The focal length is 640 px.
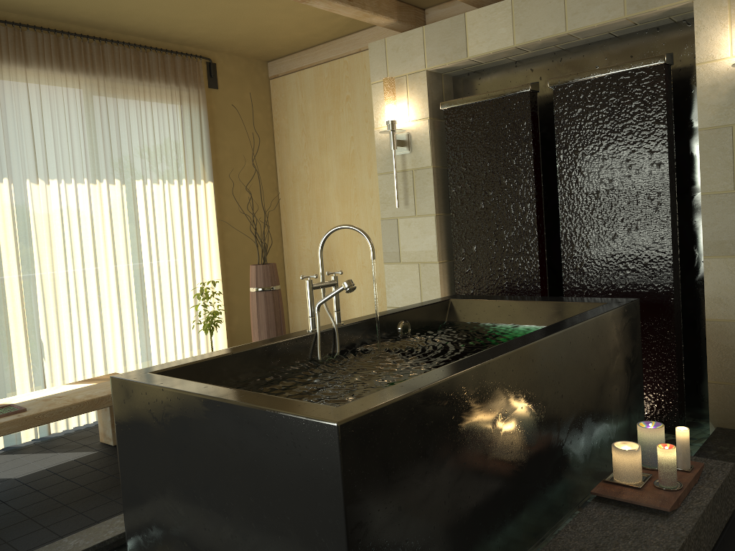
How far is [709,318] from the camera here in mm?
3120

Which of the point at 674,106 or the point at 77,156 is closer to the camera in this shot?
the point at 674,106

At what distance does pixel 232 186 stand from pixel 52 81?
5.04 feet

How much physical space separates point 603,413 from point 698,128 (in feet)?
4.83

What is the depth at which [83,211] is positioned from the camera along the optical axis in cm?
420

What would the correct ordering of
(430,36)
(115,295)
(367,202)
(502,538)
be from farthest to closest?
1. (367,202)
2. (115,295)
3. (430,36)
4. (502,538)

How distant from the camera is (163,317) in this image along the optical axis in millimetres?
4643

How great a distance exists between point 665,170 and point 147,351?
11.6 feet

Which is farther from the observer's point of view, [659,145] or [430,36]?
[430,36]

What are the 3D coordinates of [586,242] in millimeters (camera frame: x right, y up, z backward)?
(1203, 126, -3502)

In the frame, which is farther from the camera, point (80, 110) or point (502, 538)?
point (80, 110)

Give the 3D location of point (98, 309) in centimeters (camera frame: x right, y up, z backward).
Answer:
(-181, -30, -429)

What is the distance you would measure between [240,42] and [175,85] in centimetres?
60

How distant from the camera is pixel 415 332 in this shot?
10.6ft

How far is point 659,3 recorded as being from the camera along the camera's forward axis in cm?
313

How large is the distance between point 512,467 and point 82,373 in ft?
10.4

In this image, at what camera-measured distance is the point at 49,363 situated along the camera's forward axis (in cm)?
404

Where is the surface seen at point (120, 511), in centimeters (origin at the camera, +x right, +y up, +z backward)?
(-111, -110, -286)

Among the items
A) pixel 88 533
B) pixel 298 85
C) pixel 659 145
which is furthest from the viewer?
pixel 298 85

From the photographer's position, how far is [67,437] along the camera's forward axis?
4.02 meters

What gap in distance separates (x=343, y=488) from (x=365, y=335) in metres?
1.56

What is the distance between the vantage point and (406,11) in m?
4.24

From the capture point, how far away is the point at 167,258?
469 cm
